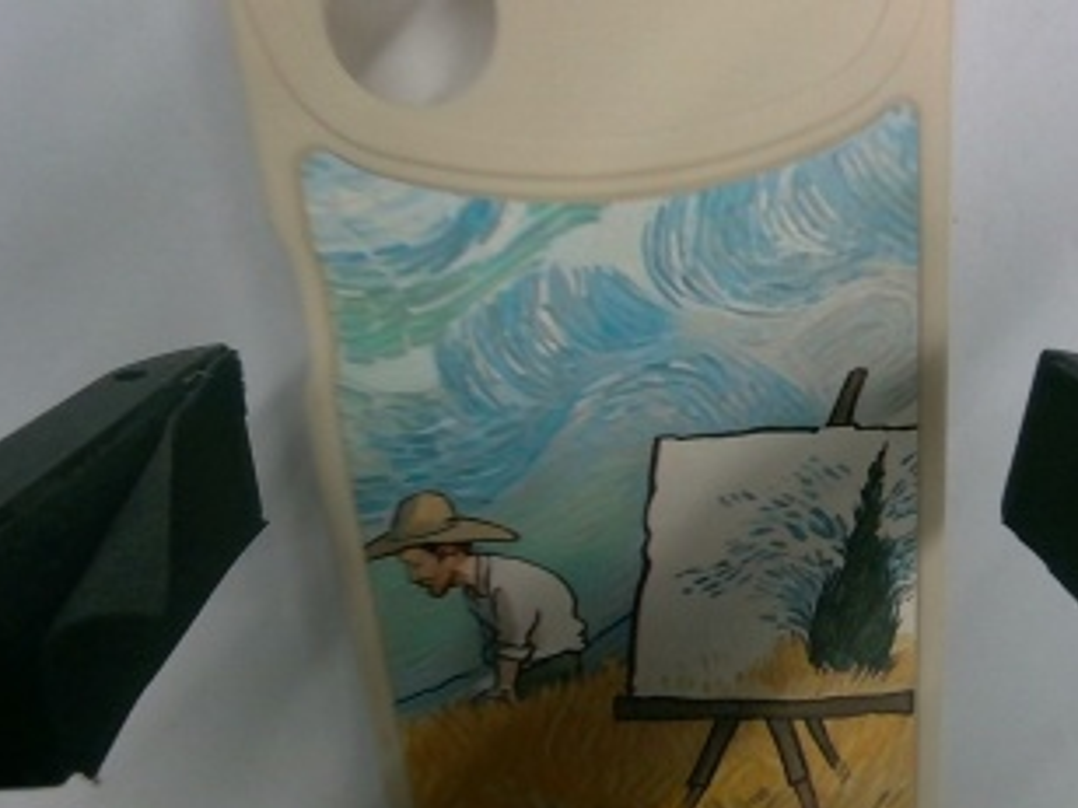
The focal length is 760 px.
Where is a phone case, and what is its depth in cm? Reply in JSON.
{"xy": [607, 435], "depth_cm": 9.4}
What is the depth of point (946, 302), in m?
0.099
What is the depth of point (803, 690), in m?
0.105
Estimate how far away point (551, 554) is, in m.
0.097
